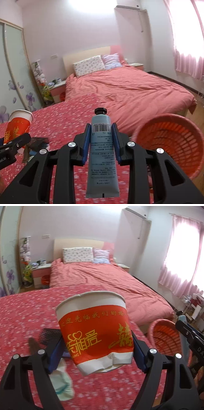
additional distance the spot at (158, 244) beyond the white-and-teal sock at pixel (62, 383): 183.3 cm
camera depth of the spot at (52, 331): 22.7 cm
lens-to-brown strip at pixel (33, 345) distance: 18.6 cm
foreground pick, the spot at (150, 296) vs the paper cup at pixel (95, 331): The paper cup at pixel (95, 331)
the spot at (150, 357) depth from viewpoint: 6.8 cm
